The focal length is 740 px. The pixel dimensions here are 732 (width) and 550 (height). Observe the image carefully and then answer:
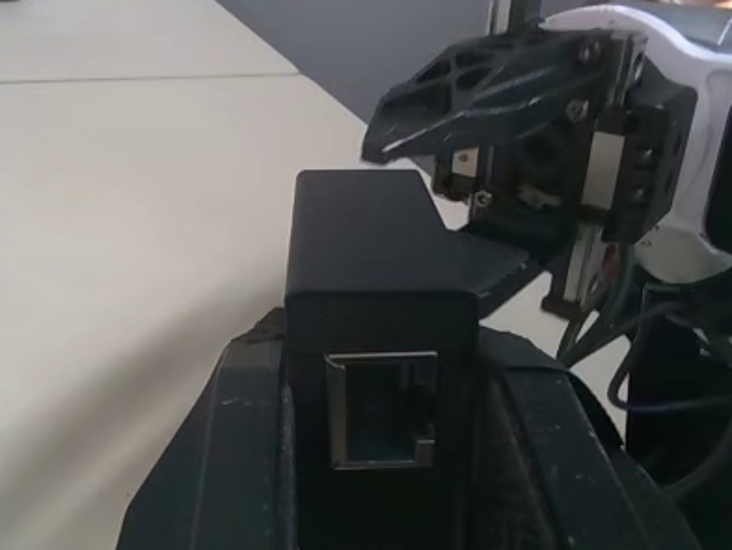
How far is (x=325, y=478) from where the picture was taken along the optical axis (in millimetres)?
82

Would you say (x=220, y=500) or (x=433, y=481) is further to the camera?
(x=433, y=481)

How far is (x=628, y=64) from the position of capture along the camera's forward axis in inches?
6.59

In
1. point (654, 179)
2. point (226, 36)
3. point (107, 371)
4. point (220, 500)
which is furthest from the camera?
point (226, 36)

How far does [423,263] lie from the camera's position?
0.285 ft

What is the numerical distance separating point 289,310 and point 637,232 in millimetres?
117

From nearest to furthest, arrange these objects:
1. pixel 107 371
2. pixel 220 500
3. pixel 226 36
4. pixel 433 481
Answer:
pixel 220 500 < pixel 433 481 < pixel 107 371 < pixel 226 36

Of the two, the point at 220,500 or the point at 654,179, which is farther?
the point at 654,179

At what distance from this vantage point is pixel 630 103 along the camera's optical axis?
6.64 inches

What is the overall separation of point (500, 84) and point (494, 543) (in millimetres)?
100

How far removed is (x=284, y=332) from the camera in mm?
83

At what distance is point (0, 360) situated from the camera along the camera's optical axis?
224 mm

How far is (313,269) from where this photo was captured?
0.084 meters

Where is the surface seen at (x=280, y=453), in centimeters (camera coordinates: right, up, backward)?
(-0.8, -1.6, -6.7)

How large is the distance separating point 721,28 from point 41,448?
0.705 ft

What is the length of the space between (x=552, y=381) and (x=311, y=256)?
0.101 ft

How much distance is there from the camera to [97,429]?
0.229m

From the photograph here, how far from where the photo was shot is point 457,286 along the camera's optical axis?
80 mm

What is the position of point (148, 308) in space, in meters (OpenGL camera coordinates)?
(-0.088, -0.014, -0.290)

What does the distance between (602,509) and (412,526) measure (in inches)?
1.09

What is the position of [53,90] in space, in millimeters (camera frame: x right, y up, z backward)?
(-165, 98, -375)

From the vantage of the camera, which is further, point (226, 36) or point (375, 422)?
point (226, 36)

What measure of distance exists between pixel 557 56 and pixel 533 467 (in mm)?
118
